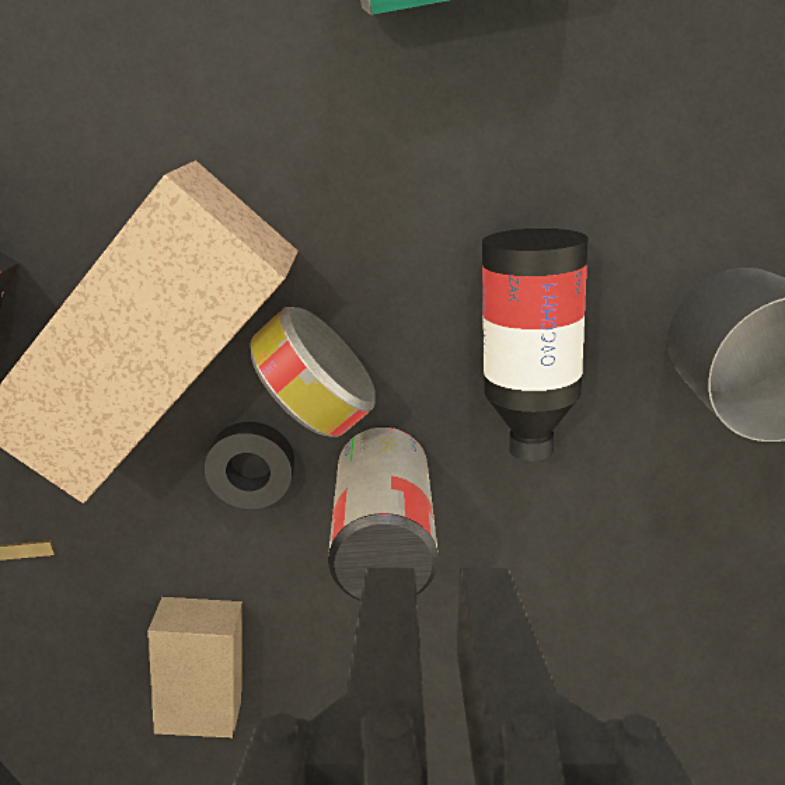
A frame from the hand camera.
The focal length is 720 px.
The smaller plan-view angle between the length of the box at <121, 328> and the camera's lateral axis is 47 deg.
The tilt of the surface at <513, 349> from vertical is 57 deg.
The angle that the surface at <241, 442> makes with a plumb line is 89 deg.
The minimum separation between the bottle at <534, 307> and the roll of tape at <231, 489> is 5.8 inches.
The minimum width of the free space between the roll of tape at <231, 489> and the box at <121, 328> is 1.8 inches.
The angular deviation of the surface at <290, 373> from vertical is 66 deg.
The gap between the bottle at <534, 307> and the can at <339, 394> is 2.9 inches.
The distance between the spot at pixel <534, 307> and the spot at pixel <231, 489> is 10.0 inches.
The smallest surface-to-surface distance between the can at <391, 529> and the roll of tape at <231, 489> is 1.3 inches.
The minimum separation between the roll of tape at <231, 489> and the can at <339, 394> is 2.0 inches.
